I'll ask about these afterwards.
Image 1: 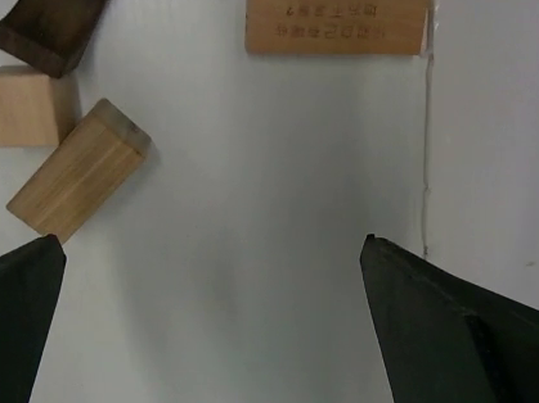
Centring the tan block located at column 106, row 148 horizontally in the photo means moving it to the right.
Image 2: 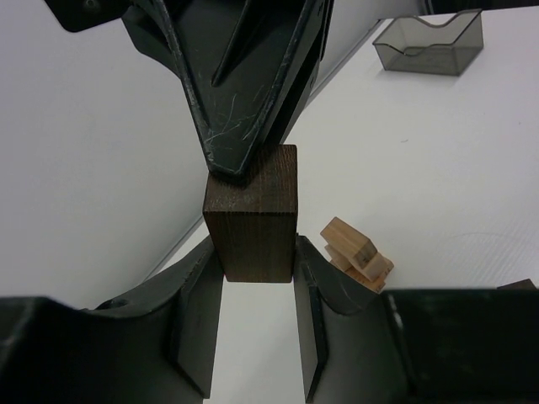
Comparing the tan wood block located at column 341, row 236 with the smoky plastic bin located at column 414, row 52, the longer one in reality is the smoky plastic bin.
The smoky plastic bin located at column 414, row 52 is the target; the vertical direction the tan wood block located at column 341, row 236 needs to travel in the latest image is up.
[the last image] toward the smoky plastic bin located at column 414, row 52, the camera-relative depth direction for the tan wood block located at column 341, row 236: farther
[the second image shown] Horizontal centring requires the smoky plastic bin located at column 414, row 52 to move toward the left.
